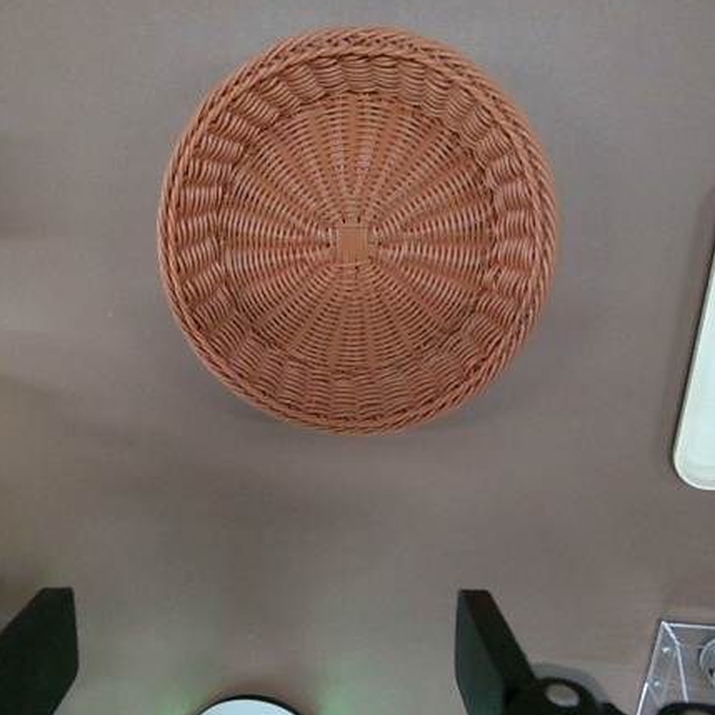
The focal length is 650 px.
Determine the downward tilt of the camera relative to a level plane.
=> 73°
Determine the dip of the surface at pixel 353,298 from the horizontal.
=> 2°
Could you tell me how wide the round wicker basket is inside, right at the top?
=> 0.272 m
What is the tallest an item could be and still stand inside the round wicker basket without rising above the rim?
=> 0.048 m
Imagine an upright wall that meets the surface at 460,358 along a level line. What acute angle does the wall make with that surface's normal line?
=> 52°
